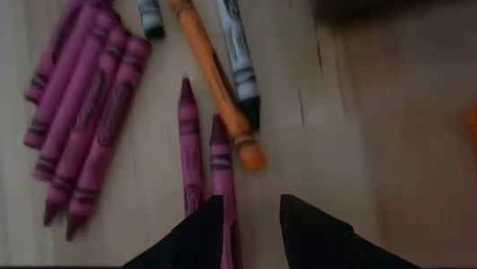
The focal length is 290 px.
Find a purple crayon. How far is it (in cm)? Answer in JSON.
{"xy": [133, 63], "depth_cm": 12.1}
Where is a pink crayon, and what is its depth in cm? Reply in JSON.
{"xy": [70, 166], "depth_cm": 12.4}
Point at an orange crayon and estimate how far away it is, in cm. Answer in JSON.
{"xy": [251, 152], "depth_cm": 11.4}
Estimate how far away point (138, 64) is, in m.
0.121
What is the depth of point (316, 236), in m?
0.075
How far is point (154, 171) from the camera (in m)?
0.124
